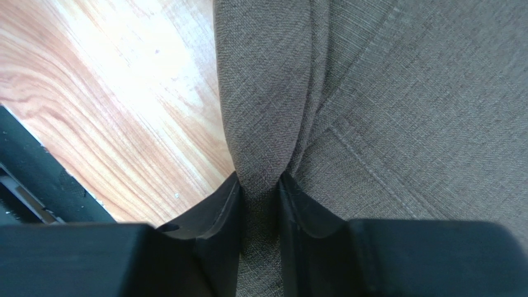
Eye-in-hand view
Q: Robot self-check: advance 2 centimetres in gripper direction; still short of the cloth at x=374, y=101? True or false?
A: true
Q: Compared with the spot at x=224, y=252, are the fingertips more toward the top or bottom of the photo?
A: top
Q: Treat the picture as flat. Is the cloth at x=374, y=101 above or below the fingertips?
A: above
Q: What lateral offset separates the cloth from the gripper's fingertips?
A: right: 6.4 centimetres
